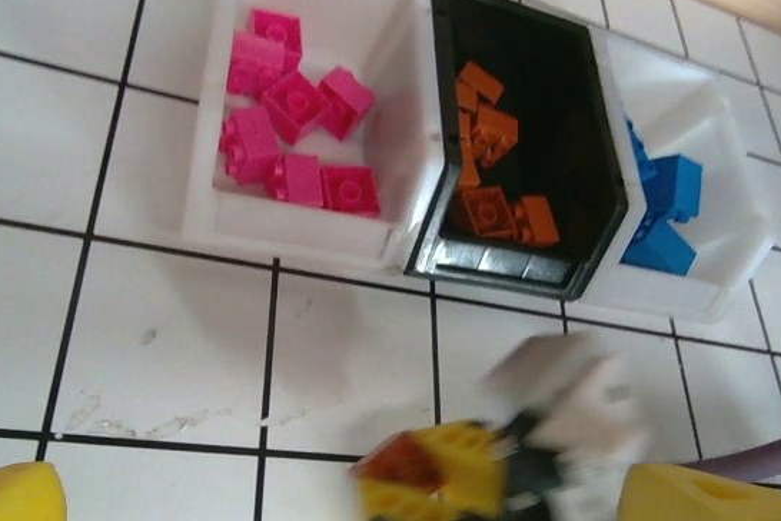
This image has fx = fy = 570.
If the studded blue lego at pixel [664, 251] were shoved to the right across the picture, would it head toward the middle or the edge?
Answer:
the edge
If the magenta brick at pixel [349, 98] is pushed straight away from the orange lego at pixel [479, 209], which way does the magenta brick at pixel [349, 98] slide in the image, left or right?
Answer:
left
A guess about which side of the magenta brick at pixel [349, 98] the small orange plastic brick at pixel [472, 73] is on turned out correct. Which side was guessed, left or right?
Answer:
right
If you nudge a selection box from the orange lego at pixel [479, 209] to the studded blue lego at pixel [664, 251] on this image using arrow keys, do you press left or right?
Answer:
right
